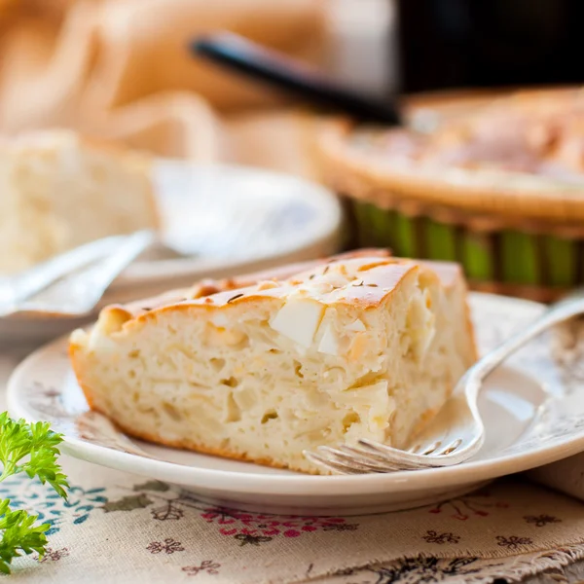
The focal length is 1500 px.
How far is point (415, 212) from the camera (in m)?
0.573
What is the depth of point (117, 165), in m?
0.601
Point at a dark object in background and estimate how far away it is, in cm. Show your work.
Location: (292, 77)
Opposite edges: (193, 40), (399, 122)
Span in the image = √((399 - 193)² + (122 - 40)²) = 222 px
True span ≈ 11.0 cm
Depth = focal length · true span / span in the image = 1500 · 11.0 / 222 = 74.3 cm
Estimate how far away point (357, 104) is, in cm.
73.6
